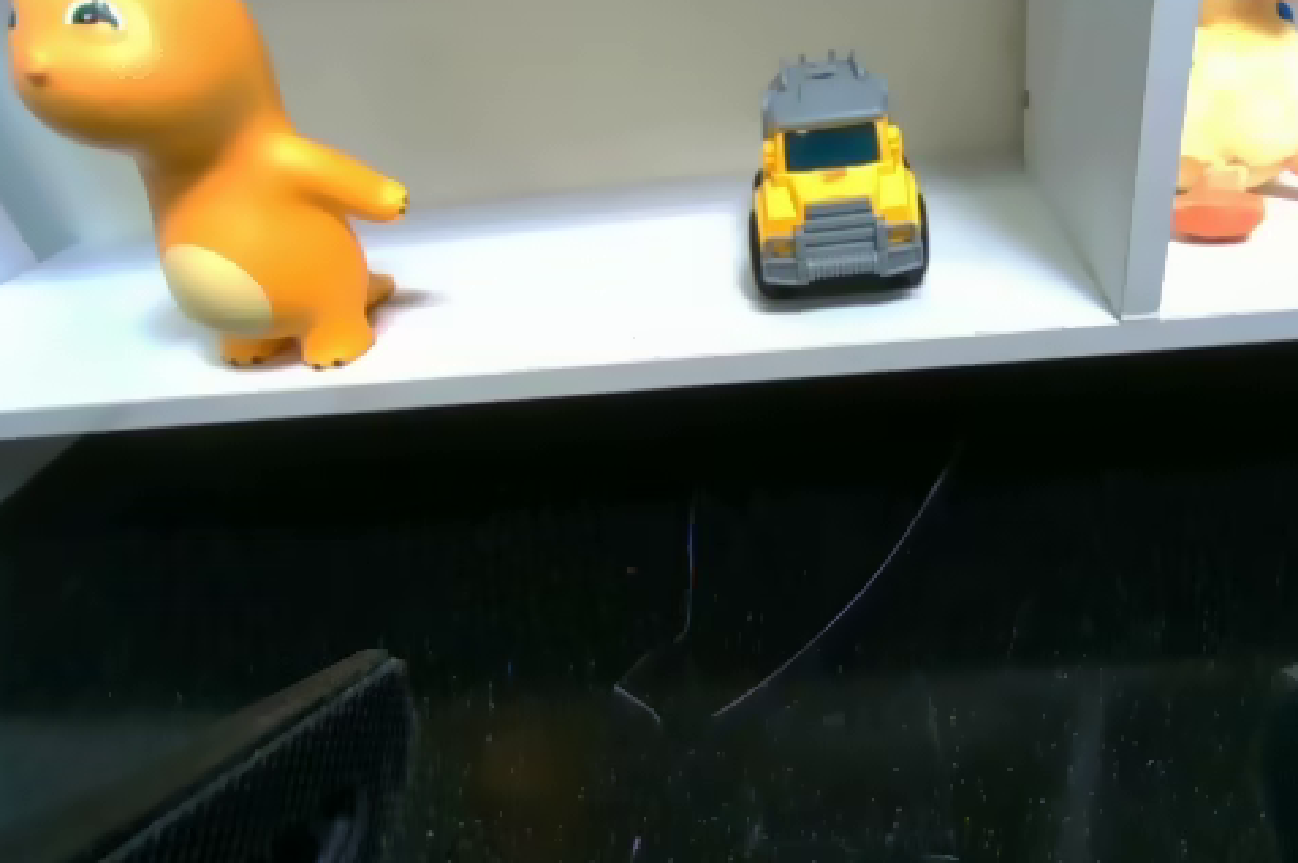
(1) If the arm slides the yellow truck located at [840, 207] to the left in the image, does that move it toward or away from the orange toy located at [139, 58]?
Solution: Toward.
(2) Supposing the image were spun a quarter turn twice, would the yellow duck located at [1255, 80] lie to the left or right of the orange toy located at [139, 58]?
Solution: Left.
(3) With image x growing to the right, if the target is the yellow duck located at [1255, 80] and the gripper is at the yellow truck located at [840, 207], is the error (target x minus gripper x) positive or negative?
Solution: Positive.
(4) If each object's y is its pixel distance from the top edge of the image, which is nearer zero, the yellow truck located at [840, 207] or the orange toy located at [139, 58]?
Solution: The orange toy.
